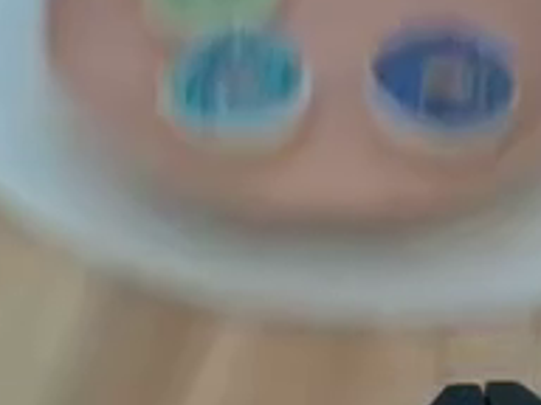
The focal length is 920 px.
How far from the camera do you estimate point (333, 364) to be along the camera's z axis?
257mm

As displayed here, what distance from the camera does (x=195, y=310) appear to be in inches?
10.73

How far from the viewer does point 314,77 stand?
32.7 cm

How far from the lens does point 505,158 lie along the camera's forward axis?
11.07 inches

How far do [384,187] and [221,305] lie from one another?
0.062 m

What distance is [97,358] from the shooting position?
266 millimetres

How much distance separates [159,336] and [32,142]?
0.092m

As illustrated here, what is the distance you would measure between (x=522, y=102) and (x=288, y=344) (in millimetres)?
119

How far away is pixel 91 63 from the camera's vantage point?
32.3 cm

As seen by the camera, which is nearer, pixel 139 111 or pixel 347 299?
pixel 347 299

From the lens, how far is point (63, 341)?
27.0cm

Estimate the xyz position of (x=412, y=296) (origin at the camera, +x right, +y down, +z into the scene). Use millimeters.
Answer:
(42, 28, 267)

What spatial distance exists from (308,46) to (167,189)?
0.286ft

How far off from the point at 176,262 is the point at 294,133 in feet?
0.182

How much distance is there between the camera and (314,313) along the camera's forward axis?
266mm

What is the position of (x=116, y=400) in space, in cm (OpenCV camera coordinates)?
(-4.1, 5.5, 25.6)

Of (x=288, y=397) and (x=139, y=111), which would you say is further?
(x=139, y=111)

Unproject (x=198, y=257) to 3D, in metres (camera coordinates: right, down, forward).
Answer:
(-0.021, 0.017, 0.284)

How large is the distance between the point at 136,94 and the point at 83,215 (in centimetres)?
4.7

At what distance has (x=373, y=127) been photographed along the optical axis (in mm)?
303

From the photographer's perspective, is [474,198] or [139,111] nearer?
[474,198]
